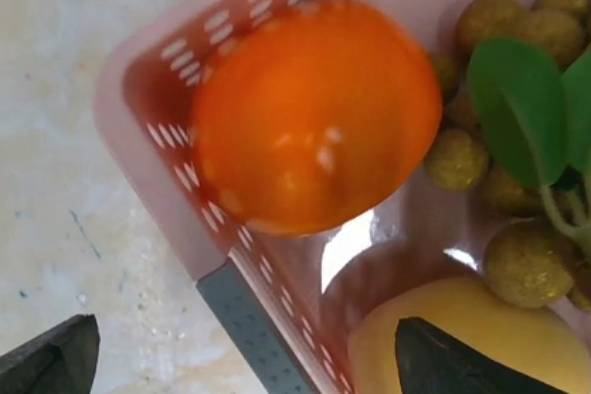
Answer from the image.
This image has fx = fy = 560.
width of the orange fruit at (315, 116)? If something is missing from the image, reply unknown.
Answer: About 3.0 inches
Point to the basket. If something is missing from the image, reply unknown.
Answer: (148, 81)
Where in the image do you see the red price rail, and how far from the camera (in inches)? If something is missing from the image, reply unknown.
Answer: unknown
